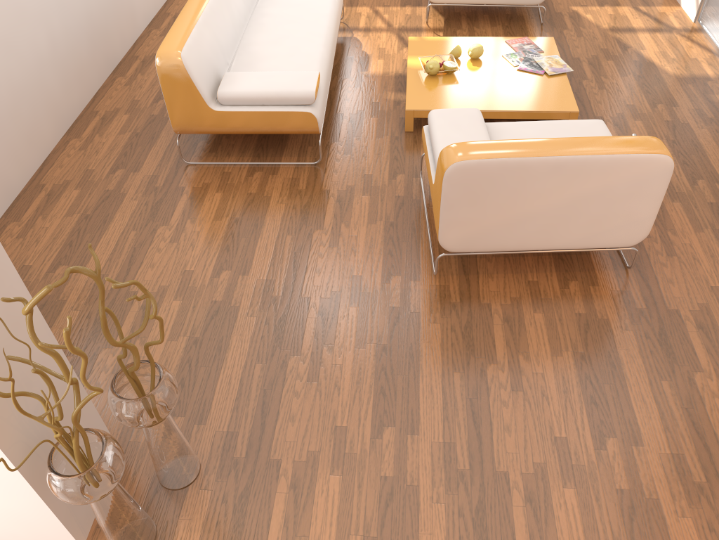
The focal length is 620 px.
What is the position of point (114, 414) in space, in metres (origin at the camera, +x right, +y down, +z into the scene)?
(-0.72, 0.42, 1.82)

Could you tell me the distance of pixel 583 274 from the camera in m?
2.85

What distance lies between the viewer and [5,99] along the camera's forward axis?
329 centimetres

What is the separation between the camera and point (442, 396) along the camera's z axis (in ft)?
7.88

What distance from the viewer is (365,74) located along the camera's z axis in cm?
432

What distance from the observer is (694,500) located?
2076mm

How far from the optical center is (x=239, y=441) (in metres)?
2.29

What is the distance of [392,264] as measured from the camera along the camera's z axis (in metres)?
2.93

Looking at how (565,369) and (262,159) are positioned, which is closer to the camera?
(565,369)

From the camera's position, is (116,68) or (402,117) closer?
(402,117)

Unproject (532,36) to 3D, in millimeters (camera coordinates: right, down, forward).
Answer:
(1295, -1742, 4660)

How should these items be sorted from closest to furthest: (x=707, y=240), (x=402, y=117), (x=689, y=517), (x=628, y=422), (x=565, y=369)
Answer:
(x=689, y=517), (x=628, y=422), (x=565, y=369), (x=707, y=240), (x=402, y=117)

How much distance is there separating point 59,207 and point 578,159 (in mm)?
2624

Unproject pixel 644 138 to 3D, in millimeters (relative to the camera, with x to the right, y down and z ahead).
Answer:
(1126, -519, 2457)

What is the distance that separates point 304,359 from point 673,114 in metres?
2.82

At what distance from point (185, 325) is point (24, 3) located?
2161mm

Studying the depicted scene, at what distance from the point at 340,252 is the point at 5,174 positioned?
1866 millimetres

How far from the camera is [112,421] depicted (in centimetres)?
236

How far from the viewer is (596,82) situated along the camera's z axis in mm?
4130

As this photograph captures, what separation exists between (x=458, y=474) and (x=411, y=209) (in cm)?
148

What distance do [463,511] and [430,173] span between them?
1.48 metres

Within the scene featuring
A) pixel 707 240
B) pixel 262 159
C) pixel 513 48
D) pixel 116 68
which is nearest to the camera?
pixel 707 240

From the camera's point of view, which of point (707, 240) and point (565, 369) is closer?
point (565, 369)
